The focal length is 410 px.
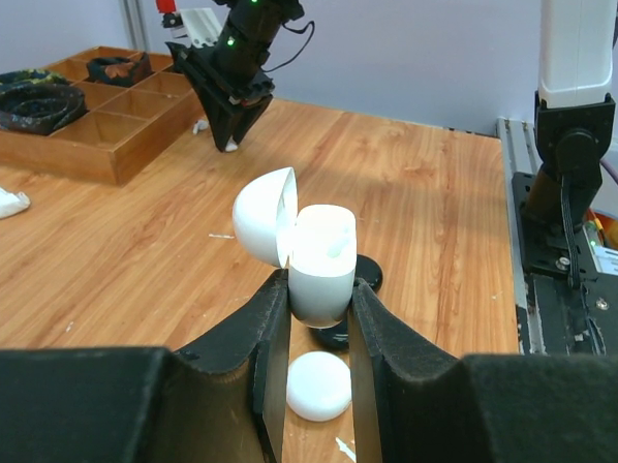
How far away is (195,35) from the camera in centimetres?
50.1

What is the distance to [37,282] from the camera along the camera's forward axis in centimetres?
36.1

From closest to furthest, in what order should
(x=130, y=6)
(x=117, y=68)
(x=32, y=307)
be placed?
(x=32, y=307)
(x=117, y=68)
(x=130, y=6)

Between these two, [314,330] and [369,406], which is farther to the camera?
[314,330]

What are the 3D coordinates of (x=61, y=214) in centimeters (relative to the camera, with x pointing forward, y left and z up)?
(43.8, 26.6, 1.8)

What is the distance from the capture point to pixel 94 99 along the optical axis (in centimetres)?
61.2

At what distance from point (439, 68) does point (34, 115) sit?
0.613m

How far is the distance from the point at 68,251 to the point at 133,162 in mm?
146

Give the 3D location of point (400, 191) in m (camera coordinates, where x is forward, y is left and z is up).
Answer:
(0.505, -0.115, 0.050)

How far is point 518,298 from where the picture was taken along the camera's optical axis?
37.1cm

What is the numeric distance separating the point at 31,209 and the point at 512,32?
0.717 meters

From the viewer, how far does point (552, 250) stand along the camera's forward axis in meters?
0.413

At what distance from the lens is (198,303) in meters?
0.351

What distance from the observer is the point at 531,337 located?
13.21 inches

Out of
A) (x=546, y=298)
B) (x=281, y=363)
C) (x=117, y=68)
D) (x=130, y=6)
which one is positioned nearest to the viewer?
(x=281, y=363)

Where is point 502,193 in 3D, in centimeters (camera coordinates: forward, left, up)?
(51.1, -25.0, 4.9)

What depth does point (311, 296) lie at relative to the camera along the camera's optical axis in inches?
4.61

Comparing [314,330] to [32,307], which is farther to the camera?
[32,307]

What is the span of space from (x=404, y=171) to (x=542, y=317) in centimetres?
26.3

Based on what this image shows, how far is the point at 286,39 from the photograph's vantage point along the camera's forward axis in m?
0.748

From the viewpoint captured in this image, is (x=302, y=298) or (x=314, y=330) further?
(x=314, y=330)

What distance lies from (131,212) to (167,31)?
540mm

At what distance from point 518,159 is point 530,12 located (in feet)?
0.772
